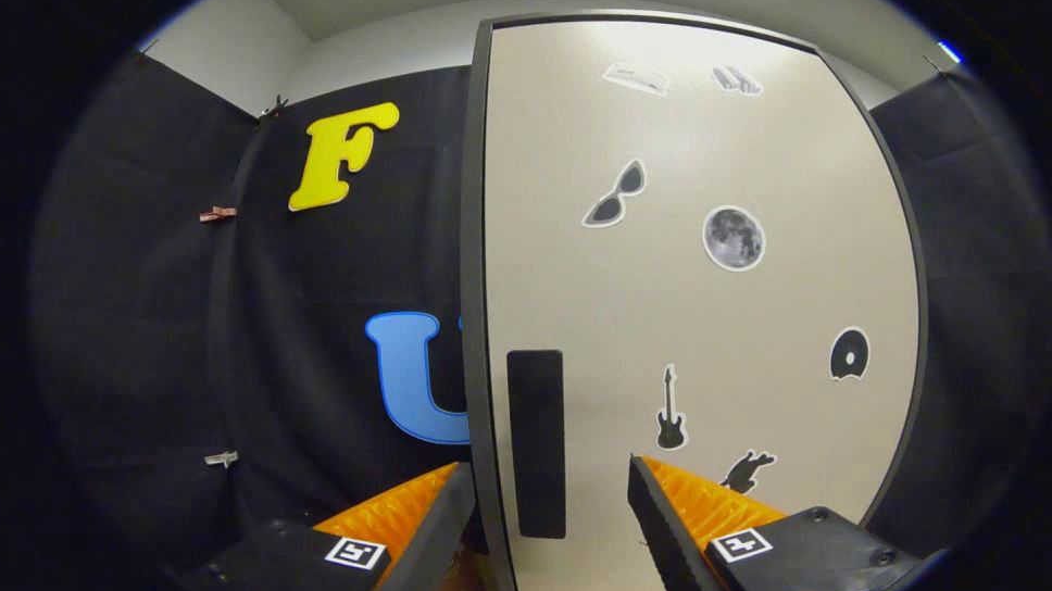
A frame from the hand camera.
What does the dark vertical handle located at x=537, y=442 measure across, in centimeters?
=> Approximately 3.2 cm
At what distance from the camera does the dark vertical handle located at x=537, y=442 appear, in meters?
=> Approximately 0.205 m
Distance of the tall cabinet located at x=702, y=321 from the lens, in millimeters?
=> Approximately 202 mm
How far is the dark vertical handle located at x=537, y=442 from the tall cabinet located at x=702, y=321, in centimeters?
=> Approximately 13.2 cm
